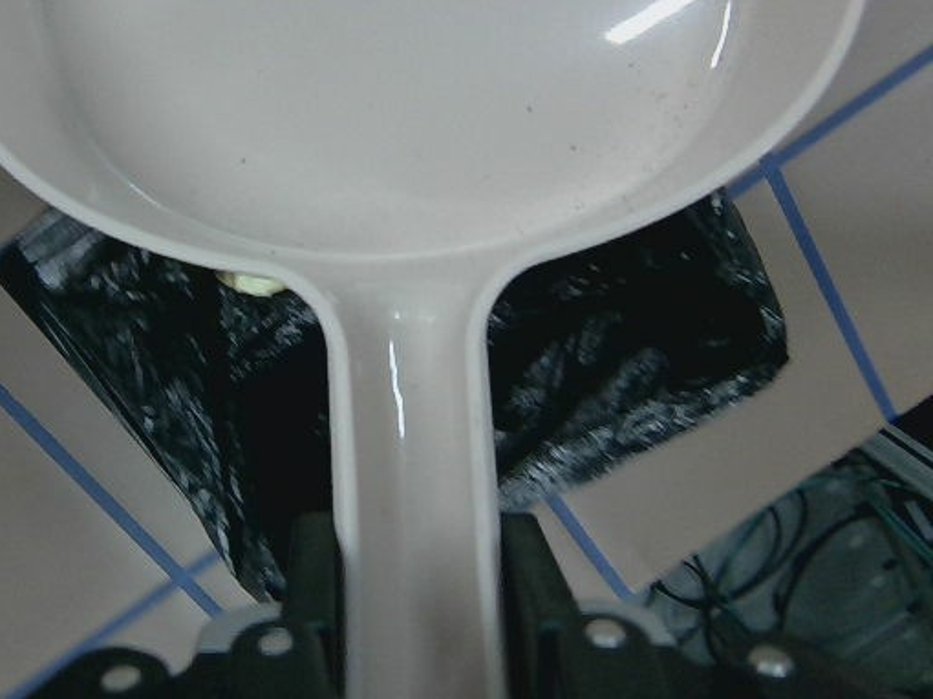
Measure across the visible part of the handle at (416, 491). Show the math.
Actual span ≈ 2.8 cm
Edges: (336, 496), (495, 488)
Span in the image = √((495 − 336)² + (496 − 488)²) = 159 px
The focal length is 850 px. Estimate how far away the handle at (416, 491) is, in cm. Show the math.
Depth = focal length × actual span / span in the image = 850 × 2.8 / 159 = 15.0 cm
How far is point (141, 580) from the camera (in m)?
0.537
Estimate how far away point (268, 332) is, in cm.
44.0
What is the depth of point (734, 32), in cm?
22.2
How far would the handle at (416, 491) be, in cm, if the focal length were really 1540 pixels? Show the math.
Depth = focal length × actual span / span in the image = 1540 × 2.8 / 159 = 27.1 cm
